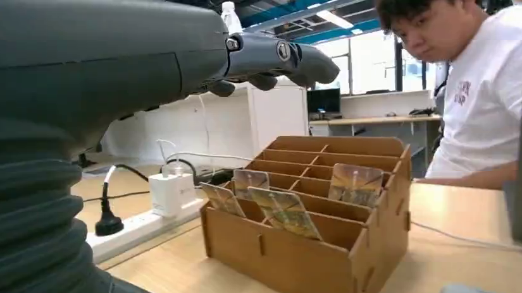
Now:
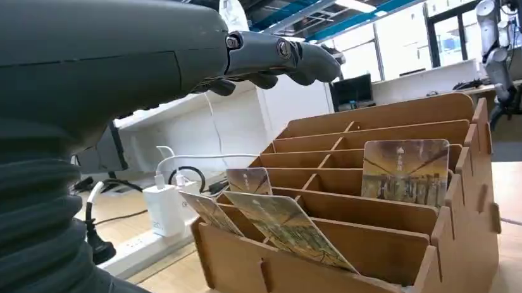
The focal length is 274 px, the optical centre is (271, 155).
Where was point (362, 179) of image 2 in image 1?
[330, 187]
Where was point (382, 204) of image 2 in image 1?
[340, 204]
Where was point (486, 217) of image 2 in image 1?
[401, 219]
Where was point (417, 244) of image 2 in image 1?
[357, 227]
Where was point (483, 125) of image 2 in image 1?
[406, 162]
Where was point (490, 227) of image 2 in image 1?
[403, 225]
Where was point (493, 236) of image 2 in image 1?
[405, 232]
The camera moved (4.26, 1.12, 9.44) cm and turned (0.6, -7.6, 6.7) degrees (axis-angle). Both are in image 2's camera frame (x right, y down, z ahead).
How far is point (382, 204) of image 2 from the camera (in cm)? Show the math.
Match in image 1: (340, 204)
Lens distortion: small
Corrected for the turn = (340, 204) rotated by (-0.6, 7.6, -6.7) degrees = (386, 198)
Shift in y = 198 - 204 = -6 px, too small to triangulate
Depth ≈ 16.4 cm
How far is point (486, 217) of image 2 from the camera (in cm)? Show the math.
Match in image 1: (401, 219)
Lens distortion: small
Corrected for the turn = (401, 219) rotated by (-0.6, 7.6, -6.7) degrees = (457, 208)
Shift in x = 457 - 486 = -29 px
Pixels from centre = 457 - 271 = 186 px
Depth = (focal length × move right - pixels from centre × move ahead) / shift = (274 × 4.26 - 186 × 9.44) / (-29) = (1167.24 - 1755.84) / (-29) = -588.6 / (-29) = 20.3 cm
